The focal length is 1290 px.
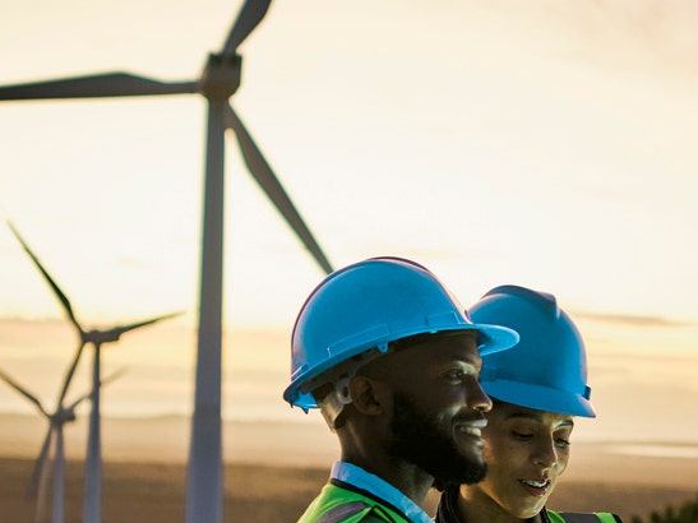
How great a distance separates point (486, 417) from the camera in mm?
2484

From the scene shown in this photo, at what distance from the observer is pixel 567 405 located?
324 cm

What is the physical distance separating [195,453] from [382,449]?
66.3ft

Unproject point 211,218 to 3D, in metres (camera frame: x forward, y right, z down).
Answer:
(22.73, -2.35, -0.70)

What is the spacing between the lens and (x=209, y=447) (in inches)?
878

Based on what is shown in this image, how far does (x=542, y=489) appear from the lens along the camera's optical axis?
10.2ft

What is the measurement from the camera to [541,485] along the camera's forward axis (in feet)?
10.3

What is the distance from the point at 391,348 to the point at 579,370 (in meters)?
1.05

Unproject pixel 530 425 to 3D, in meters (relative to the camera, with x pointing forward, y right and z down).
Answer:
(3.22, 0.46, 0.41)

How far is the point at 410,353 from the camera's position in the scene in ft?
8.00

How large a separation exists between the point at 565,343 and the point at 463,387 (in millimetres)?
937

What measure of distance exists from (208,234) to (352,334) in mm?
20377

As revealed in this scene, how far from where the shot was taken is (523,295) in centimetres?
342

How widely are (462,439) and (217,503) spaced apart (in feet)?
66.2

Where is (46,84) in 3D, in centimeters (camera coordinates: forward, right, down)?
(2191, -488, -282)

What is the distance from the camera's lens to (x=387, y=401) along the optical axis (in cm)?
244

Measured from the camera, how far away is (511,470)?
10.4ft
